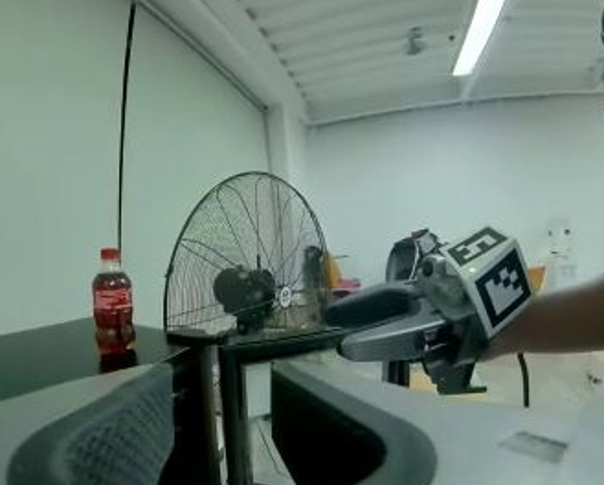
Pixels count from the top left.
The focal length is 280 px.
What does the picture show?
A wrist or hand-held gripper camera view of a white-walled room with a bottle of dark drink on a black surface, a large black fan, and an arm beside another gripper-like device with black-and-white markers.

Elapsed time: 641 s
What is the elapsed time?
The elapsed time is 641 s.

Would you say the spot at column 366, row 109 lies more than 20 feet from where the camera is? True or false?
false

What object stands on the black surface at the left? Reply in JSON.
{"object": "bottle"}

dist the spot at column 360, row 96 to the bottle at column 112, row 305? Tell me briefly.
~11.8 feet

Looking at this photo, what's the depth of the spot at column 459, row 118? Answer in a sentence.
The spot at column 459, row 118 sits about 10.2 feet away.

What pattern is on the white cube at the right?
It has black-and-white square marker patterns on its faces.

which is nearer, the spot at column 116, row 263 or the spot at column 92, row 158
Answer in a sentence.
The spot at column 116, row 263 is closer to the camera.

